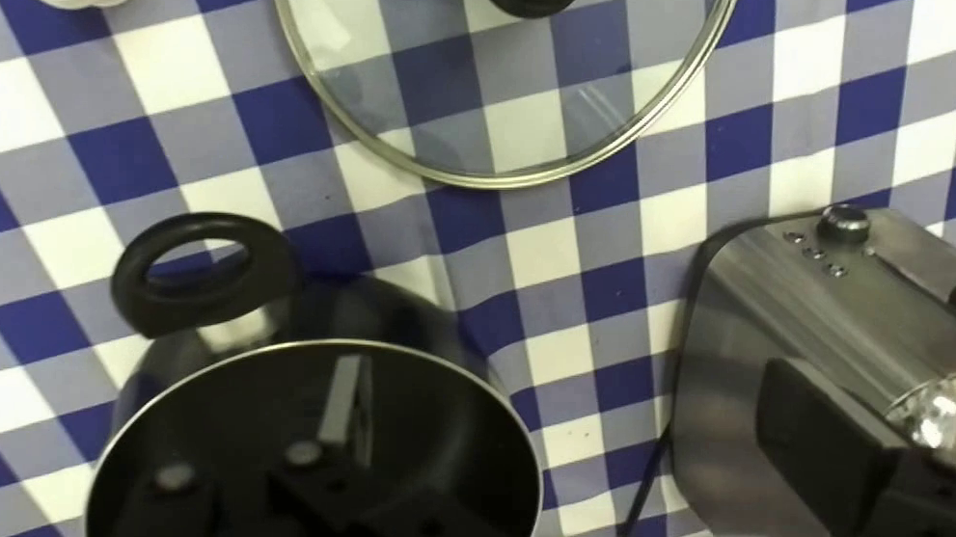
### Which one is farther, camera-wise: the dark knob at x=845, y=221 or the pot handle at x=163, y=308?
the dark knob

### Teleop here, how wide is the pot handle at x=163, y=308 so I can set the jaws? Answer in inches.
2.2 in

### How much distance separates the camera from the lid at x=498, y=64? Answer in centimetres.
38.1 cm

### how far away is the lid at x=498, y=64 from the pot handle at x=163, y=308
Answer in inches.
8.5 in

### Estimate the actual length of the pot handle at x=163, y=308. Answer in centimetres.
9.2 cm

